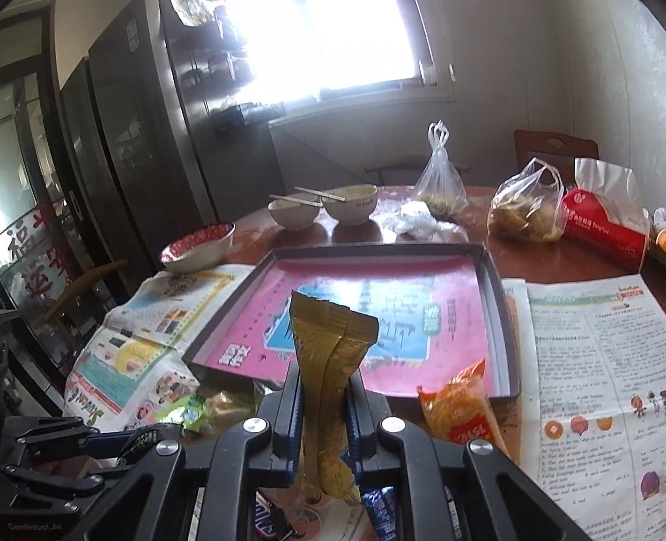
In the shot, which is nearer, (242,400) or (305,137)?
(242,400)

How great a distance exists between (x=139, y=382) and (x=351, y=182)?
1.308m

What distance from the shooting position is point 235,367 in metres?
0.272

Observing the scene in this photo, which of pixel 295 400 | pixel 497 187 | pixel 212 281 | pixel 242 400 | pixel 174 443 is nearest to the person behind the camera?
pixel 174 443

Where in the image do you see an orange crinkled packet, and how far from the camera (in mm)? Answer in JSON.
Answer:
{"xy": [462, 407], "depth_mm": 143}

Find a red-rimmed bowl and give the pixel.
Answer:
[196, 248]

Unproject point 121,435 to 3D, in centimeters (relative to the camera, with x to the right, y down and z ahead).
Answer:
(-14.1, 10.6, 12.8)

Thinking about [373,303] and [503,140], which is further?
[503,140]

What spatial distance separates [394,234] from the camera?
1.634 feet

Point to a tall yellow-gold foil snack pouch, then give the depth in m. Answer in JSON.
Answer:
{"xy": [332, 356], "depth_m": 0.094}

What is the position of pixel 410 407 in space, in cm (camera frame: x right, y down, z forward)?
(5.7, 9.7, 18.4)

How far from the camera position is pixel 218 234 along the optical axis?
603 mm

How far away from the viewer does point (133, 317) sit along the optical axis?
409mm

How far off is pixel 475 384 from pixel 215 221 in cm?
105.3

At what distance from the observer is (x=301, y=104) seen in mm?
1290

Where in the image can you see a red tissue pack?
(605, 230)

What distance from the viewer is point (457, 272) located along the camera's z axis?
329 mm

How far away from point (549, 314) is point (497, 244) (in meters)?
0.178

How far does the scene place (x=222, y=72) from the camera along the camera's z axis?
85.2 centimetres

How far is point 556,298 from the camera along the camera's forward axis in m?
0.272

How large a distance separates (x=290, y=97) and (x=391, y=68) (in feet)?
1.756
